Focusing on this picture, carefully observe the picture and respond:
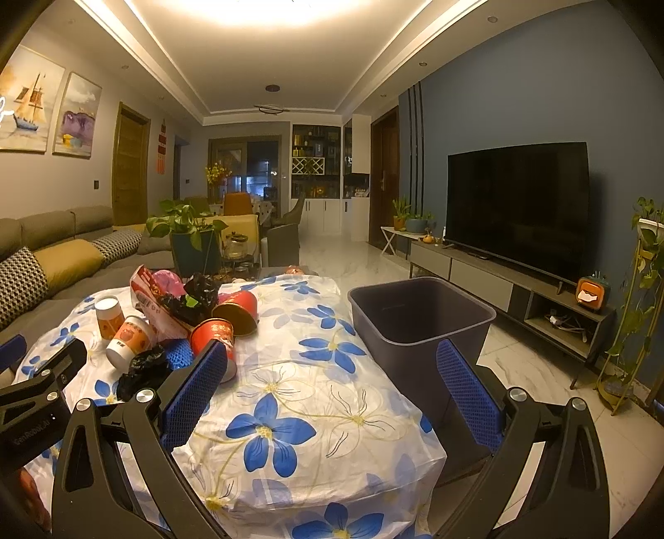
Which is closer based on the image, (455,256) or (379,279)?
(455,256)

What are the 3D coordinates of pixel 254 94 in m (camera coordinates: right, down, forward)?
(-1.289, -2.994, 3.442)

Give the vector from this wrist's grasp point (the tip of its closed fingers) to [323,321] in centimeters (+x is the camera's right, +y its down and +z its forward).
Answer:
(-1.5, 5.5, 34.5)

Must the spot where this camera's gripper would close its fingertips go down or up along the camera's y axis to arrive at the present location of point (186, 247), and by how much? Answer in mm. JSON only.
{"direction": "up", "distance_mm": 116}

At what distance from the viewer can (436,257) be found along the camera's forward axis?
82.66 inches

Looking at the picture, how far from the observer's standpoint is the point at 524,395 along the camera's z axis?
6.2 cm

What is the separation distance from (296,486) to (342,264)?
295.8 cm

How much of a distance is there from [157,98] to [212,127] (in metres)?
2.007

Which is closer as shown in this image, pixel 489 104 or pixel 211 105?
pixel 489 104

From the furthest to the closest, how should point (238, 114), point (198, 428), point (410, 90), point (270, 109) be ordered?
1. point (238, 114)
2. point (270, 109)
3. point (410, 90)
4. point (198, 428)

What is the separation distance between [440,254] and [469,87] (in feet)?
5.539

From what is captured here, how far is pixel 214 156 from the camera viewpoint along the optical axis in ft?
15.012

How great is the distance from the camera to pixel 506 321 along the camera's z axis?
4.990ft

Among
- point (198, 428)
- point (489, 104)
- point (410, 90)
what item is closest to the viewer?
point (198, 428)

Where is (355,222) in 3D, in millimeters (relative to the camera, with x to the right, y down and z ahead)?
(452, -936, 4806)

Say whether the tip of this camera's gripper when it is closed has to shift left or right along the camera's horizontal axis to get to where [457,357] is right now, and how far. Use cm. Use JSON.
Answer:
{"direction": "right", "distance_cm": 5.0}

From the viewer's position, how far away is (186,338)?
39.5cm

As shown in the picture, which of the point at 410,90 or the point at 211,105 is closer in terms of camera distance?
the point at 410,90

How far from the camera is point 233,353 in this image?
0.325m

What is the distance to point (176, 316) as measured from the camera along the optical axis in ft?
1.262

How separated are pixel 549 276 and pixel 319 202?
442.1cm

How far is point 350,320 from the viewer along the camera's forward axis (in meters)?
0.533

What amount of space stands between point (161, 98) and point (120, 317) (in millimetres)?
3936

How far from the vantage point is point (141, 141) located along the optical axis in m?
2.541

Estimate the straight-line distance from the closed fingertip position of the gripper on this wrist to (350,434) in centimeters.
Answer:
19.2

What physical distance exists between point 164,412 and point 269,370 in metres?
0.287

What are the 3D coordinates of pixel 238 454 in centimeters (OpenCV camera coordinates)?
(-10.1, 19.8, 21.5)
